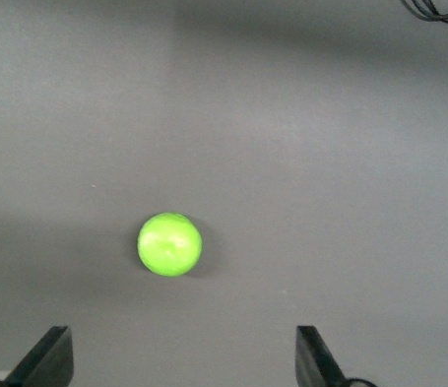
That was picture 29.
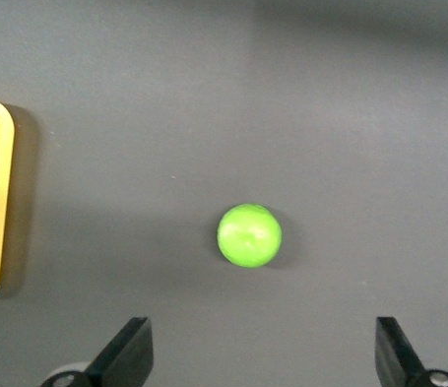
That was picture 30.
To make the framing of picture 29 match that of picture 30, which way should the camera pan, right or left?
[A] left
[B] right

A

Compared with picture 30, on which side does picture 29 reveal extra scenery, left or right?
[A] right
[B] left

A

